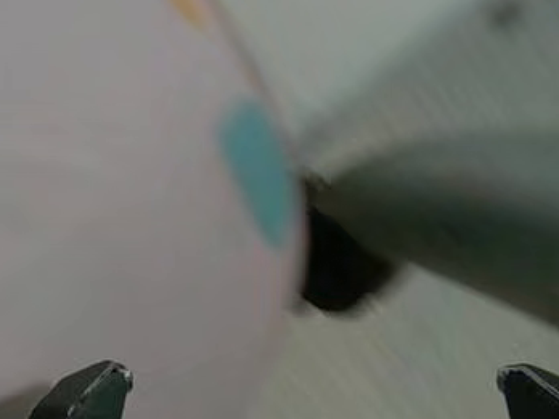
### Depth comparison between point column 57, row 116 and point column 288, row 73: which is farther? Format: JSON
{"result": "point column 288, row 73"}

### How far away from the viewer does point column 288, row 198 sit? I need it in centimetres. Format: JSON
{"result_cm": 23.1}

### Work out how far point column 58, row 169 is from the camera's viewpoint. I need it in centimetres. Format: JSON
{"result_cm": 12.4}

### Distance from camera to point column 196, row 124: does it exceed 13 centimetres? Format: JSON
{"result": true}

